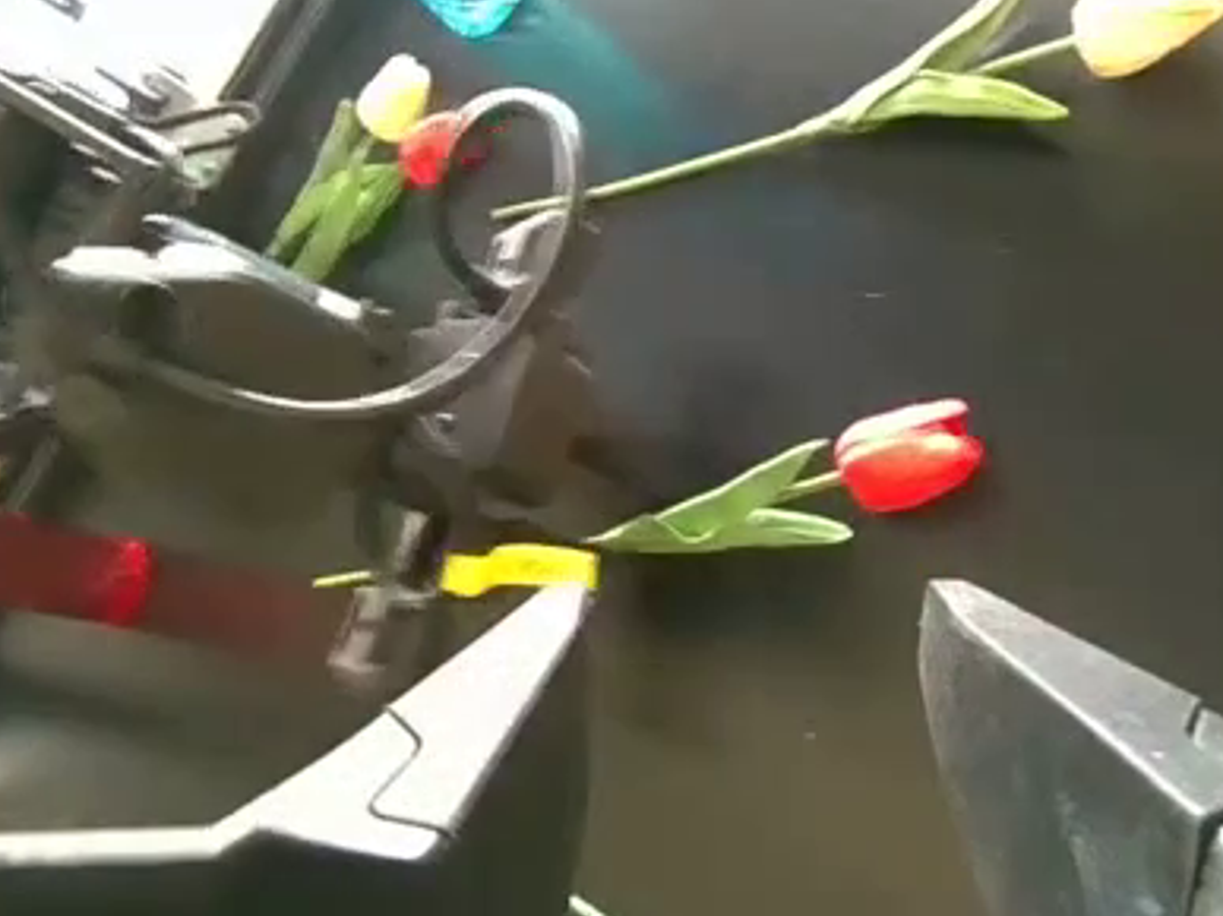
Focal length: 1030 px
- What would you say the width of the red tulip at pixel (905, 453) is?
A. 1.2 inches
B. 0.7 inches
C. 0.2 inches
D. 0.3 inches
- A
- What's the depth of the red tulip at pixel (905, 453) in this frame?
A. 9.2 inches
B. 6.4 inches
C. 4.4 inches
D. 13.4 inches
- D
- What's the span of the red tulip at pixel (905, 453) along its longest direction?
A. 1.8 inches
B. 2.5 inches
- A
